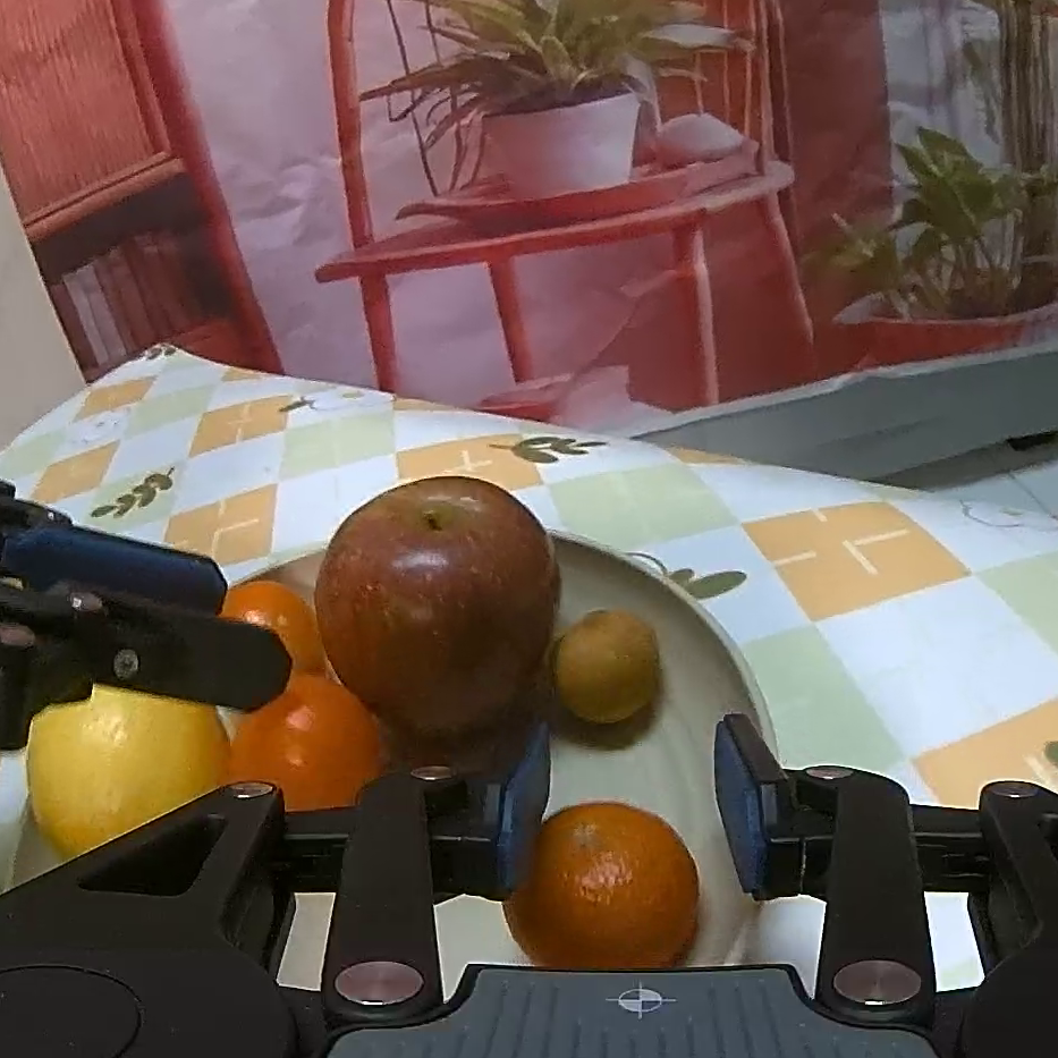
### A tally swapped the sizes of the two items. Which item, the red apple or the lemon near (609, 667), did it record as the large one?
the lemon

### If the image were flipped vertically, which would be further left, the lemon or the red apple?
the red apple

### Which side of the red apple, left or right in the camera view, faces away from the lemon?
left

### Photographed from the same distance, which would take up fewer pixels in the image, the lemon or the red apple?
the lemon

